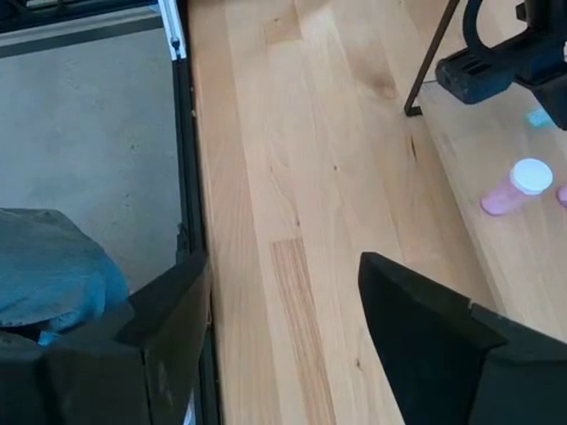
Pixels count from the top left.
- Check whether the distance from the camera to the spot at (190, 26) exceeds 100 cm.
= No
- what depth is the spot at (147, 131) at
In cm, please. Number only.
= 139.7
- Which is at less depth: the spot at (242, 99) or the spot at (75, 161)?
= spot at (242, 99)
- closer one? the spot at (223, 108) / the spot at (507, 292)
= spot at (507, 292)
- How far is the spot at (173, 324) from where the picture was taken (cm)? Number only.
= 7.0
